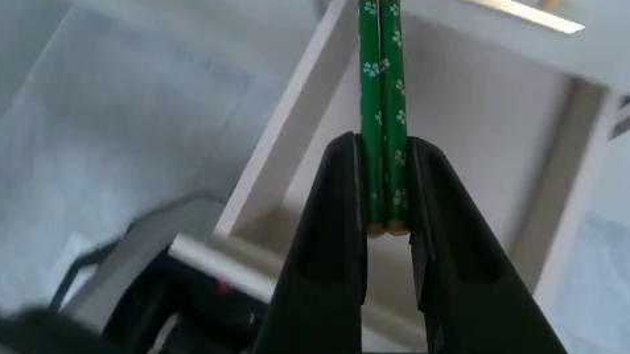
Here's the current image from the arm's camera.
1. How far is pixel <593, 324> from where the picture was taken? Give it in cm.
87.1
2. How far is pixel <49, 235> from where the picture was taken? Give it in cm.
112.5
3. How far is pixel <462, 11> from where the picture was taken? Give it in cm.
37.9
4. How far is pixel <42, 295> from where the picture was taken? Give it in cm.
111.1
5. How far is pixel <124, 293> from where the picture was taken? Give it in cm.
79.6
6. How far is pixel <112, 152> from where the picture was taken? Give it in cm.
112.3
